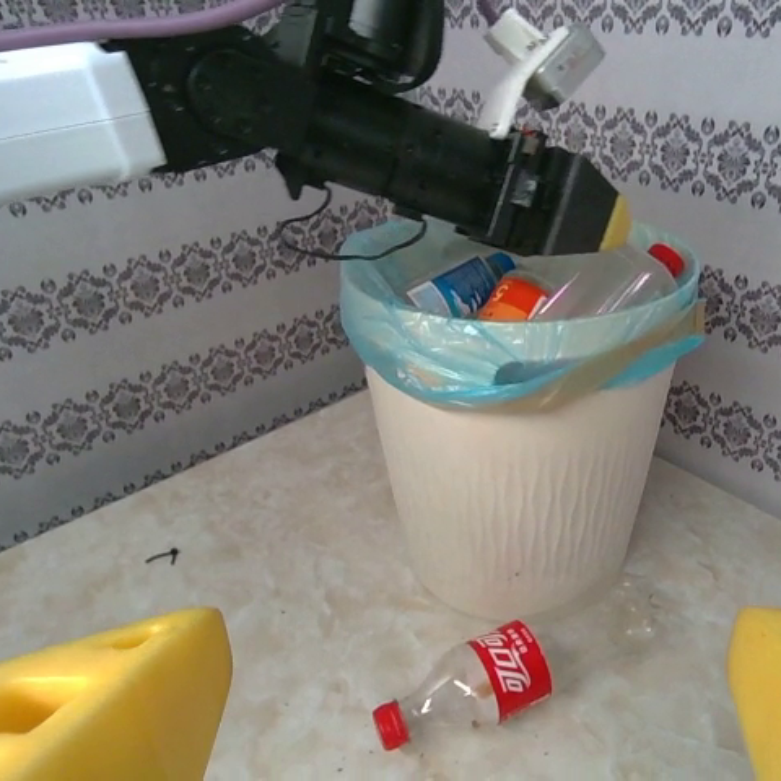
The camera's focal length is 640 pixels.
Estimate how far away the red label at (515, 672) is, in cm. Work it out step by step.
True span: about 5.6 cm
Edge pixels: (498, 629), (528, 704)
Span in the image = sqrt((528 - 498)^2 + (704 - 629)^2) = 81 px
Distance from the camera = focal length * true span / span in the image = 640 * 5.6 / 81 = 44.2 cm
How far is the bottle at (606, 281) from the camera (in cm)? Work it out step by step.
True span: about 15.1 cm
Edge pixels: (491, 298), (682, 270)
Span in the image = sqrt((682 - 491)^2 + (298 - 270)^2) = 193 px
Distance from the camera = focal length * true span / span in the image = 640 * 15.1 / 193 = 50.1 cm
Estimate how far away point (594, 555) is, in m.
0.532
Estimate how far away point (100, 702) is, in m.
0.065
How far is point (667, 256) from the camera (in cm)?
50.2
